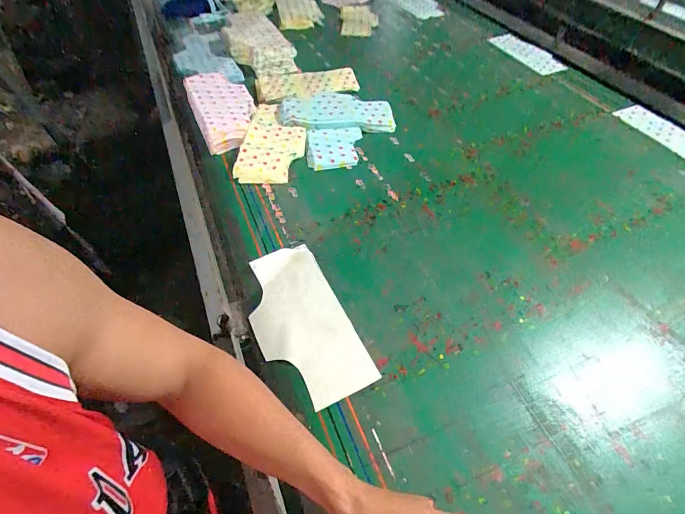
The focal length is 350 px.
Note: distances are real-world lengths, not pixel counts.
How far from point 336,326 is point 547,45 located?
1449mm

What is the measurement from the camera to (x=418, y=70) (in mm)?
1158

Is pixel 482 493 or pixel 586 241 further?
pixel 586 241

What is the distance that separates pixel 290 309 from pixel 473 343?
0.315 m

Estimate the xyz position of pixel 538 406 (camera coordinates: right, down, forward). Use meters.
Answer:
(0.292, 0.223, 0.528)

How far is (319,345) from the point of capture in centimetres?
59.2

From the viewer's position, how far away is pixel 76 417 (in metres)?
0.235

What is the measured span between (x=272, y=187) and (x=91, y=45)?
1.798 ft

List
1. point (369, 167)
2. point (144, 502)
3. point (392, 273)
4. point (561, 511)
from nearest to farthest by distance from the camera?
point (144, 502)
point (561, 511)
point (392, 273)
point (369, 167)

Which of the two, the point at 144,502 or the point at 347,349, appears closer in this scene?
the point at 144,502

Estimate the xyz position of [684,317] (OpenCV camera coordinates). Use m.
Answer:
(0.594, 0.105, 0.616)

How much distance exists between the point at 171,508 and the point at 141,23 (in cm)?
132.5

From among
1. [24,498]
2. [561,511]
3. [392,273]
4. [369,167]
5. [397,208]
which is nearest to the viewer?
[24,498]

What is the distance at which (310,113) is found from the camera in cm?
94.9

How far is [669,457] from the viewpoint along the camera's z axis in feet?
1.586

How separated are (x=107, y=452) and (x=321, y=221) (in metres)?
0.552

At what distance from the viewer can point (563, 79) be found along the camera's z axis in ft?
3.735

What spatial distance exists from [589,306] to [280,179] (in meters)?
0.666

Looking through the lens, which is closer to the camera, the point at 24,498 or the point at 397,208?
the point at 24,498

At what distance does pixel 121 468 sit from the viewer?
28.2cm

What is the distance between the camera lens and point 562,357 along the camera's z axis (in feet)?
1.889

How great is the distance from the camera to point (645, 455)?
485 millimetres

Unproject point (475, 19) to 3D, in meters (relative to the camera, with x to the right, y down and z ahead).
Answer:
(0.588, -1.053, 1.574)
